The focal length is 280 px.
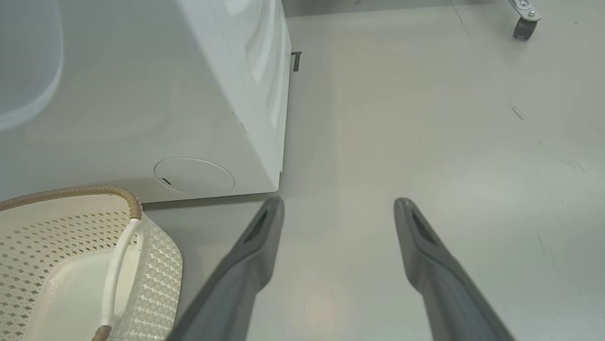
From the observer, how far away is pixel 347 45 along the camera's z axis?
704mm

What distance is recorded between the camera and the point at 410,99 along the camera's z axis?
0.563m

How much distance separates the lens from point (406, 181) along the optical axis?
45.6 centimetres

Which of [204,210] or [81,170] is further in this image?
[204,210]

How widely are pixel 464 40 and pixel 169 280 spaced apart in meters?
0.779

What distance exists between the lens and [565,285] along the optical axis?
0.324 meters

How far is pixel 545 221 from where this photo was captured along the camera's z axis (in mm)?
375

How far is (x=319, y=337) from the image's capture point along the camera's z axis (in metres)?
0.344

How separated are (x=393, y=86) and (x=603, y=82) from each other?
1.401 feet

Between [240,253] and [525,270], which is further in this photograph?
[525,270]

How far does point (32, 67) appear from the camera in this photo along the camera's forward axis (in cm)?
28.4

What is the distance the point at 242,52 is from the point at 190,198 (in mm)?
249

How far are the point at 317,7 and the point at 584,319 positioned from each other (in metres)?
0.901

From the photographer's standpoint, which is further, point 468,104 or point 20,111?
point 468,104

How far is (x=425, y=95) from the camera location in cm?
56.5

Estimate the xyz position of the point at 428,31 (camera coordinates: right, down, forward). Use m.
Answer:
(0.318, -0.351, 0.692)

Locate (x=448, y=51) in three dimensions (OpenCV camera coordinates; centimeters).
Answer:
(34.2, -27.9, 63.6)
